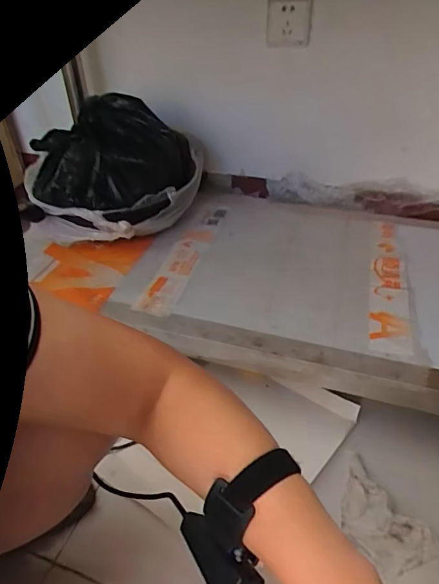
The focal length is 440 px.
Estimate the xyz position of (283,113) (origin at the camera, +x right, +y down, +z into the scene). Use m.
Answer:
(0.142, -0.397, 0.976)

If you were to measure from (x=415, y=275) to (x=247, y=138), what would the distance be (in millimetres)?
562

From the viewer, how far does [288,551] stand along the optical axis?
0.277 m

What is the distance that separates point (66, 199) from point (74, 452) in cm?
54.7

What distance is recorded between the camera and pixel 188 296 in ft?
2.430

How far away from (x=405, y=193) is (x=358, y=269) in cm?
25.5

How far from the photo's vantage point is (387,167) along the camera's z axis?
1.115 m

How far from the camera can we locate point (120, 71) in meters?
1.066

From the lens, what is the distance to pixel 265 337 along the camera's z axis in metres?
0.644

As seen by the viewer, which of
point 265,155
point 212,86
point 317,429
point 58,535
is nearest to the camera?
point 58,535

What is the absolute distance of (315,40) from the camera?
801 mm

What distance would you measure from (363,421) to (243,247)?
37.5 cm

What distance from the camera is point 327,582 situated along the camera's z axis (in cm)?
25.7

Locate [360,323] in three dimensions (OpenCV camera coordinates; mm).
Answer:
(217, 48, 676)

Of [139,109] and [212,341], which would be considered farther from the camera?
[139,109]

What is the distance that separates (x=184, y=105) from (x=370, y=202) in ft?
1.697

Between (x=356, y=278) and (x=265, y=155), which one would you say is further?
(x=265, y=155)

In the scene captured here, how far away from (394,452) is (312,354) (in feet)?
0.783

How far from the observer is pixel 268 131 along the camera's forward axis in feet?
3.460

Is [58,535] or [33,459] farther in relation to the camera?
[58,535]

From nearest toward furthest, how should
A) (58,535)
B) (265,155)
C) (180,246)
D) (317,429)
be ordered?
(58,535)
(317,429)
(180,246)
(265,155)

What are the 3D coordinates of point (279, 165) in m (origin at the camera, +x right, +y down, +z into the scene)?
(0.157, -0.330, 1.145)

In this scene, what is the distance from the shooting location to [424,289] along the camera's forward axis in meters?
0.769
